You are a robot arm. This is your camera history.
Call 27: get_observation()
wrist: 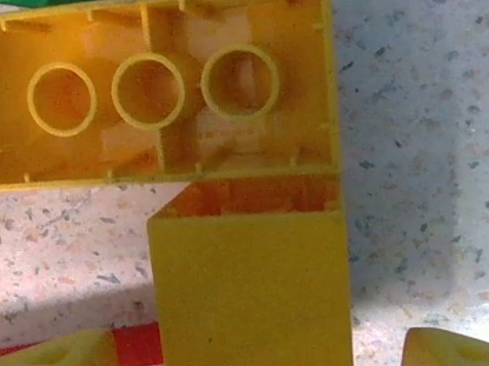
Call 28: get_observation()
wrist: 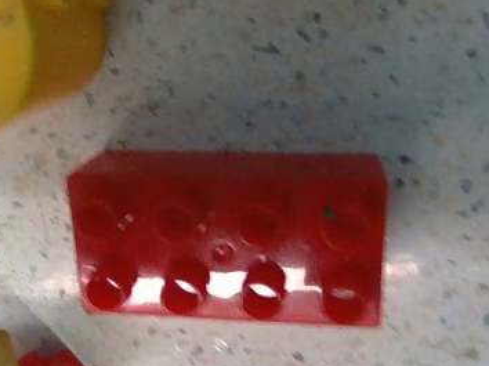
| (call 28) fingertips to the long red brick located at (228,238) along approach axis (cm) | 1.8 |
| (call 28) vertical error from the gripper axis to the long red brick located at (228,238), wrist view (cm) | up by 1.2 |
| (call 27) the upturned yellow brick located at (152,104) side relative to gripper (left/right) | left |
